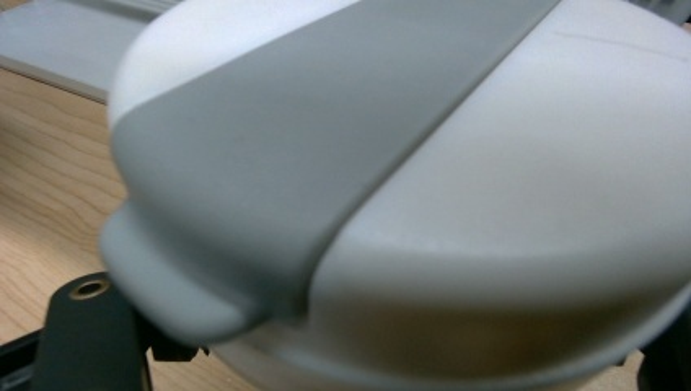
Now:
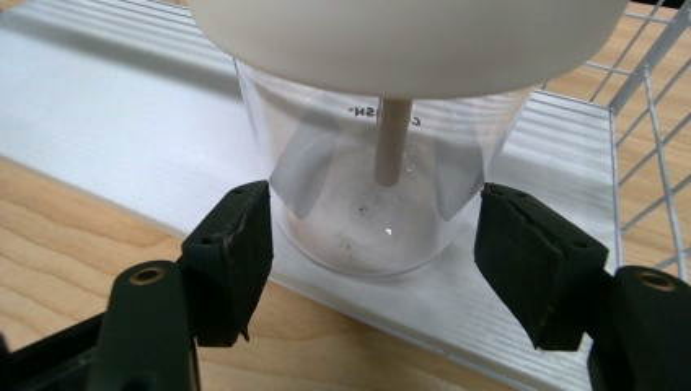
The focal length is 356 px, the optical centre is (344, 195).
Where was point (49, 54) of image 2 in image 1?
[103, 19]
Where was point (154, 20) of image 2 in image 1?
out of view
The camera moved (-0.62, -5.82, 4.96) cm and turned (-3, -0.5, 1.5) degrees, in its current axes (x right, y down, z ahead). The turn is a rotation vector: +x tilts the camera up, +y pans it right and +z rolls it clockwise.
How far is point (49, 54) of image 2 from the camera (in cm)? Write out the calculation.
Same point in image 1: (103, 19)
Lens distortion: small
Corrected for the turn = (103, 19) rotated by (3, 0.5, -1.5) degrees = (96, 3)
Shift in y = 3 - 54 = -51 px
Pixels from centre = 3 - 195 = -192 px
Depth = (focal length · move down - pixels from centre · move ahead) / shift = (356 · (-5.82) - (-192) · 4.96) / (-51) = (-2071.92 - (-952.32)) / (-51) = -1119.6 / (-51) = 22.0 cm
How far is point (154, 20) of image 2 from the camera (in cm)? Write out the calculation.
Same point in image 1: out of view, so can't triangulate
Depth by eye ≈ 24.0 cm
